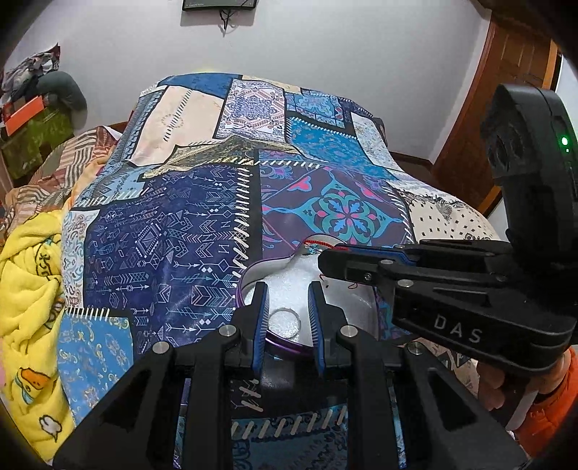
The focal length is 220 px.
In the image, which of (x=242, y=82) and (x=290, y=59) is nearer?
(x=242, y=82)

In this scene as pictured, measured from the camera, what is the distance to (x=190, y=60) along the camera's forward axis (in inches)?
35.06

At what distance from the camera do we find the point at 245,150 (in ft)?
0.97

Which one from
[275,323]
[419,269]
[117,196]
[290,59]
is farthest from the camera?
[290,59]

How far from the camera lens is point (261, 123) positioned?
0.50 meters

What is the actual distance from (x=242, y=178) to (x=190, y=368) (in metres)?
0.22

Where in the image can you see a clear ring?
[284, 320]

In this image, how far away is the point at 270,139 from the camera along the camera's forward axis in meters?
0.47

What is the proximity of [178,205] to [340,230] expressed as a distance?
0.547 feet

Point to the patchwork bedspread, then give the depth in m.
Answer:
(163, 231), 0.176 m

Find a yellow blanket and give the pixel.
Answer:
[29,286]

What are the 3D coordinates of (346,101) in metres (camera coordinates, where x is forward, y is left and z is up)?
(0.671, -0.201, 0.467)

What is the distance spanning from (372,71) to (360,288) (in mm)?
1613

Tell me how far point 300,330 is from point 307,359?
2.1cm

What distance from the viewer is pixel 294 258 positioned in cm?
17.3

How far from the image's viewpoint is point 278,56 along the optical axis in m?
1.01

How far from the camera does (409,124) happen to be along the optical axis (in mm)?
1548

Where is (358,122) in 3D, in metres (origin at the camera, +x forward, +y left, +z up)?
(0.648, -0.227, 0.367)

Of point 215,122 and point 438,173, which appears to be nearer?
point 215,122

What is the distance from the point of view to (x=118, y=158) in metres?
0.32
